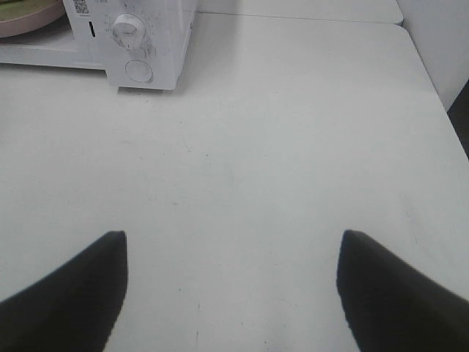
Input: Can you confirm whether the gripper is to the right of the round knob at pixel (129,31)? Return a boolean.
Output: True
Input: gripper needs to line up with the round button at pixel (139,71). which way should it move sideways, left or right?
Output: Left
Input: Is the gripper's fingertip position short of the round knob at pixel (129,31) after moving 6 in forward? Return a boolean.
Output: True
